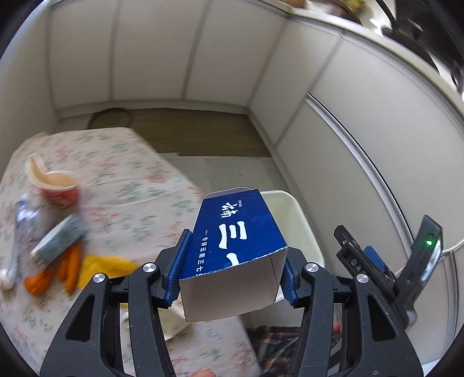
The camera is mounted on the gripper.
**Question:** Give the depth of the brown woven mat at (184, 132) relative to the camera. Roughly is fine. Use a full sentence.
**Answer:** The camera is separated from the brown woven mat at (184, 132) by 829 millimeters.

